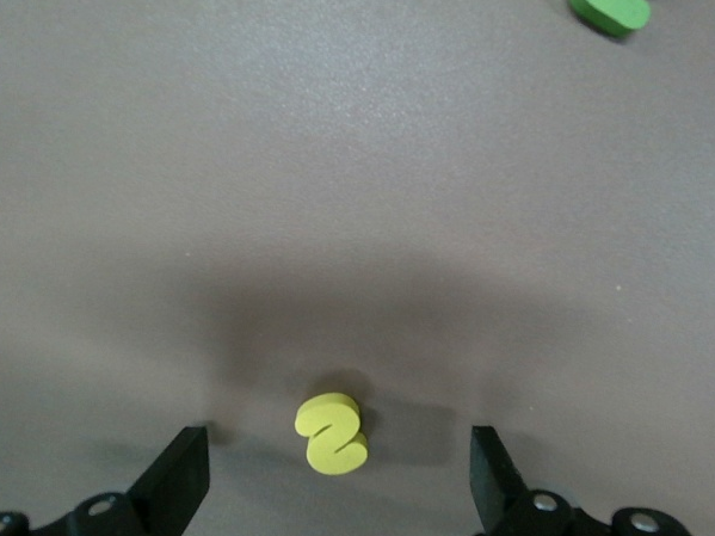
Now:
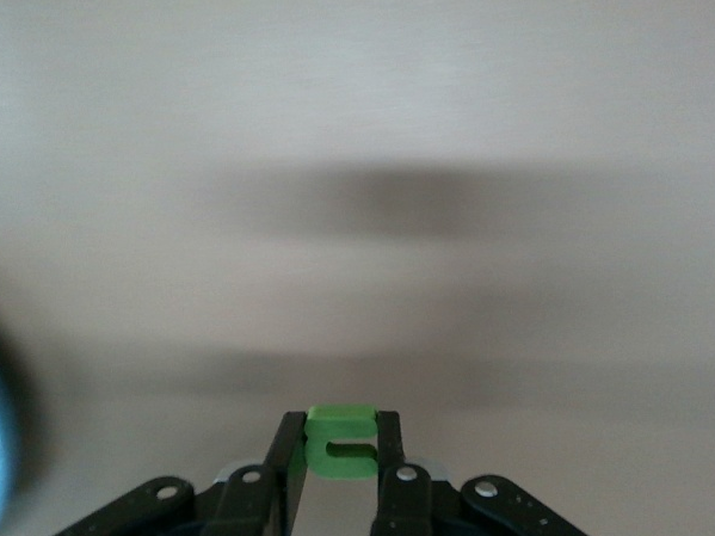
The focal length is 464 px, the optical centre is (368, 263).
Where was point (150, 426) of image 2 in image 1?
out of view
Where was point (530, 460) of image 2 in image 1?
out of view
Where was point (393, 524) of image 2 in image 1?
on the gripper
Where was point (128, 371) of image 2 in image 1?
out of view
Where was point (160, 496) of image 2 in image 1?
on the gripper
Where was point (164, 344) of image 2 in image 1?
out of view
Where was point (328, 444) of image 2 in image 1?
moved
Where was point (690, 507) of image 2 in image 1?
[707, 84]
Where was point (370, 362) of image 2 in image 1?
out of view
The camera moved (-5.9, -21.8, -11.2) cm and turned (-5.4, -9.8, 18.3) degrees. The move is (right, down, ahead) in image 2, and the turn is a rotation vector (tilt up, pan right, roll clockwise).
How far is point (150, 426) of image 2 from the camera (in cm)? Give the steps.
Match in image 1: out of view, so can't triangulate
Estimated depth ~ 23.1 cm
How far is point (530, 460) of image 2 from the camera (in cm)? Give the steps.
Match in image 1: out of view, so can't triangulate
Estimated depth ~ 22.3 cm
